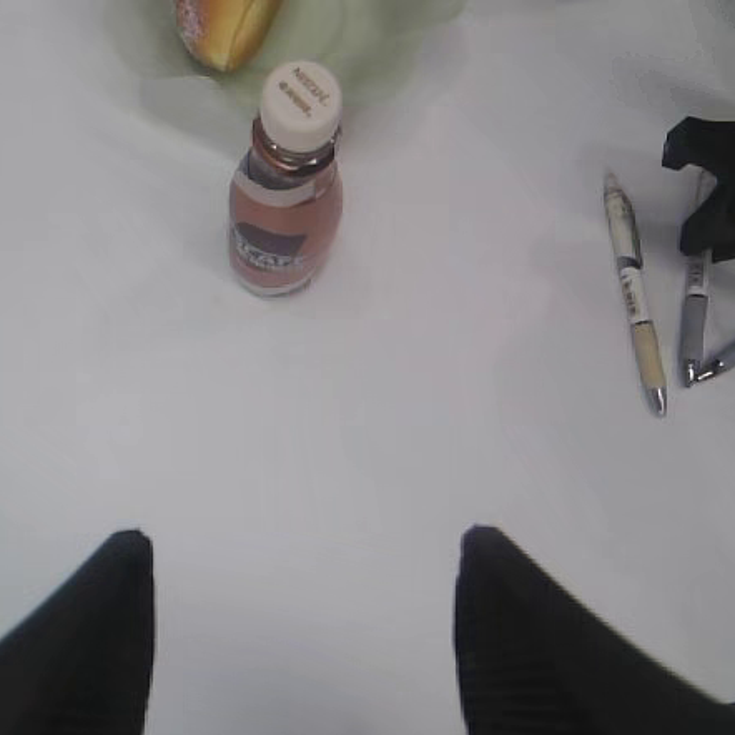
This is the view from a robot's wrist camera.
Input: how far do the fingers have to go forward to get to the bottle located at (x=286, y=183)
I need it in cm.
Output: 25.9
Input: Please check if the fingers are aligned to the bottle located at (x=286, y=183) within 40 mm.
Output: Yep
